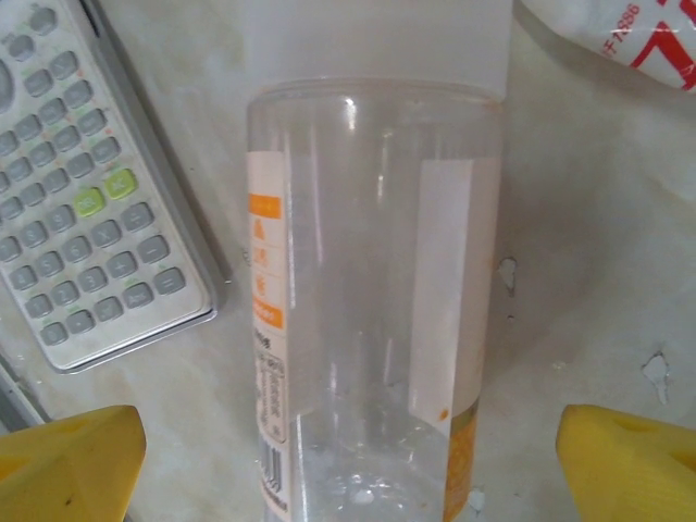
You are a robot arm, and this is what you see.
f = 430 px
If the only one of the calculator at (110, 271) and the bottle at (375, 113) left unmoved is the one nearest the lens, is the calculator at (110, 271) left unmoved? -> No
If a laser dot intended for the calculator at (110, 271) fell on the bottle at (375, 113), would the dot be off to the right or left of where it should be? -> Right
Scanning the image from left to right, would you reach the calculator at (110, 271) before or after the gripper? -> Before
